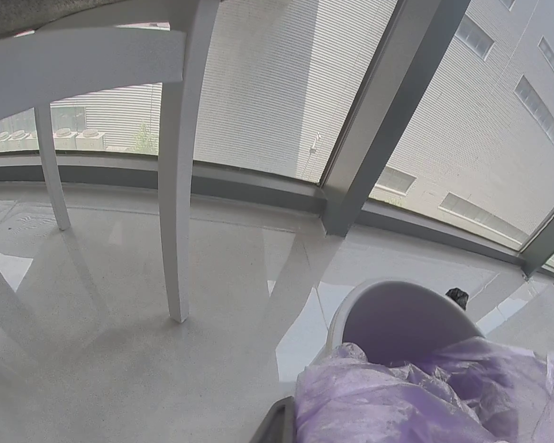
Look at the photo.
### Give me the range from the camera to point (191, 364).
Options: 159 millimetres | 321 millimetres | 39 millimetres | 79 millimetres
321 millimetres

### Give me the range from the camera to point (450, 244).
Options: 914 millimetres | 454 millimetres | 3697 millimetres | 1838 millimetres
914 millimetres

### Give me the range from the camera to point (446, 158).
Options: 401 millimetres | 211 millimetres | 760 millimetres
760 millimetres

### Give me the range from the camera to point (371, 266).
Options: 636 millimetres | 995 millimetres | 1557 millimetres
636 millimetres

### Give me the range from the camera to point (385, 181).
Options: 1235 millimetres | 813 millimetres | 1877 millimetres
813 millimetres

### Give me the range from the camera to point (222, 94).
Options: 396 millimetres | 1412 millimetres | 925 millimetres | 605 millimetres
605 millimetres

